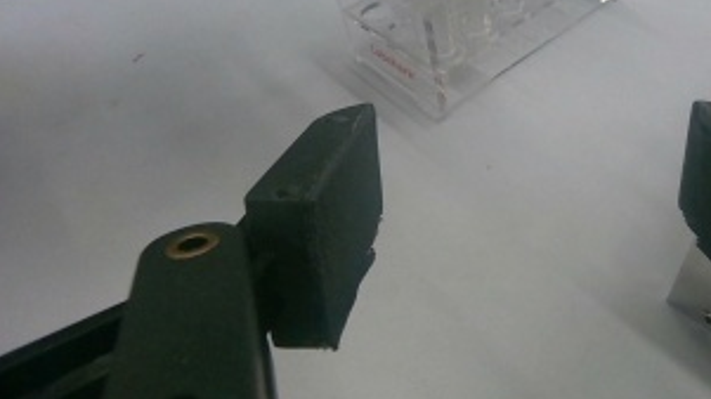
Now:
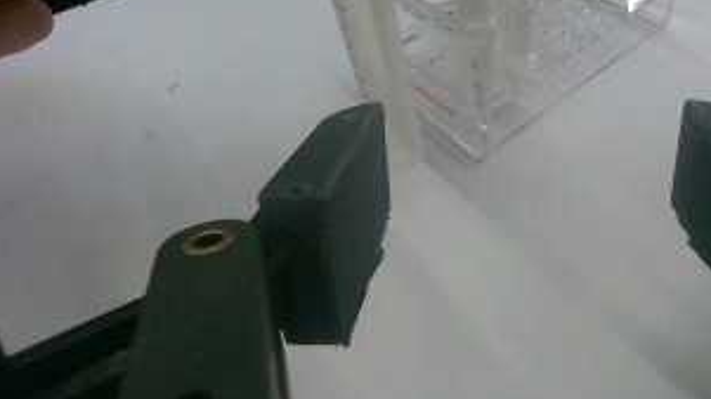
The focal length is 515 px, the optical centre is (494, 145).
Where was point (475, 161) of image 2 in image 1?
[433, 121]
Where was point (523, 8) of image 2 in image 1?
out of view
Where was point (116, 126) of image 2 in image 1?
[81, 94]
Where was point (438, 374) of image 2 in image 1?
[394, 310]
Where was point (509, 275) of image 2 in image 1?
[463, 222]
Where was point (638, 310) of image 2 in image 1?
[582, 250]
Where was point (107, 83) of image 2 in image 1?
[71, 55]
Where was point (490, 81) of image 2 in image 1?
[444, 42]
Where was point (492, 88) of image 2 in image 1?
[447, 49]
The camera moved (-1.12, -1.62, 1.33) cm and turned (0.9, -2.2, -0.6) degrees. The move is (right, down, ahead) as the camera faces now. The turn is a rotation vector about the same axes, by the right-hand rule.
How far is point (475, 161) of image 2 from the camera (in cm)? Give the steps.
Match in image 1: (433, 121)
Lens distortion: small
Without the rotation = (433, 121) rotated by (-0.9, 2.2, 0.6) degrees = (453, 129)
Shift in y = 129 - 161 = -32 px
Pixels from centre = 129 - 145 = -16 px
Depth = (focal length * move down - pixels from centre * move ahead) / shift = (515 * (-1.62) - (-16) * 1.33) / (-32) = (-834.3 - (-21.28)) / (-32) = -813.02 / (-32) = 25.4 cm
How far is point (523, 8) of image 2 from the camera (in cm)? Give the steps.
Match in image 1: out of view, so can't triangulate
Estimated depth ≈ 21.9 cm
